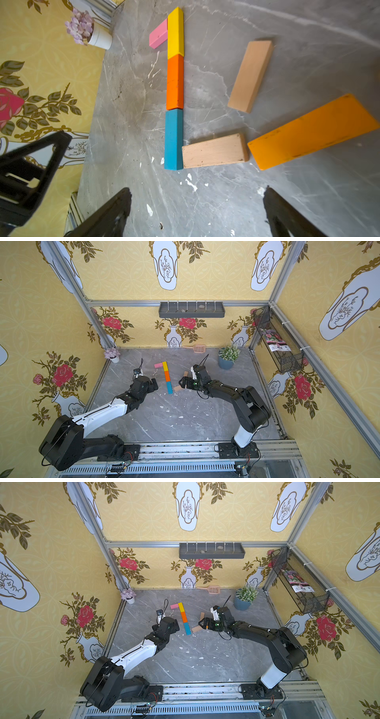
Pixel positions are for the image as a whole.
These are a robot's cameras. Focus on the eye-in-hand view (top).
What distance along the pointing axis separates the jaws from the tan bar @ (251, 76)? Roughly 9.5 centimeters.
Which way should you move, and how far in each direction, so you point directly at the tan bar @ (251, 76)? Move 6.4 centimeters to the right and 6.1 centimeters up to align with the tan bar @ (251, 76).
